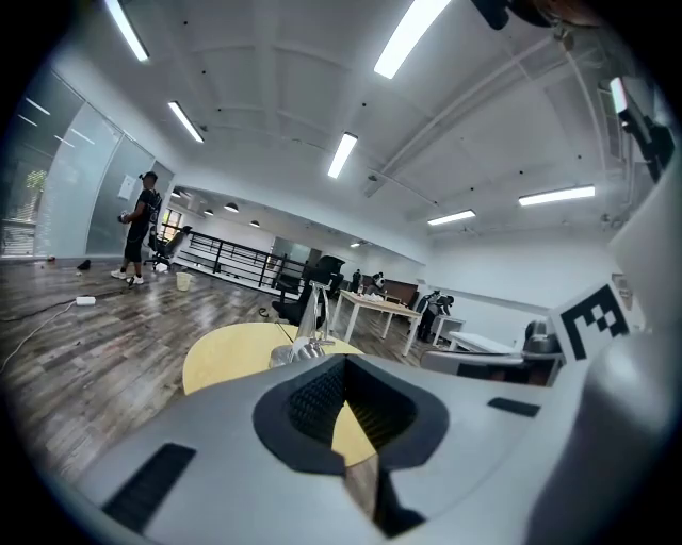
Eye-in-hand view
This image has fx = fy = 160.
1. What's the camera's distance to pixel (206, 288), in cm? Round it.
About 251 cm.
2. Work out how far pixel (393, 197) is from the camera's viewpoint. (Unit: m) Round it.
Somewhere near 3.98 m.
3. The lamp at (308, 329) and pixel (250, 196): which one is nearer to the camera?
It's the lamp at (308, 329).
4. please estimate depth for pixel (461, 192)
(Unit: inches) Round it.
Close to 108 in.
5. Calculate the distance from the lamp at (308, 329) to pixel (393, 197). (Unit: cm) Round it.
About 443 cm apart.
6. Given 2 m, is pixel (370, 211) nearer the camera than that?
nope
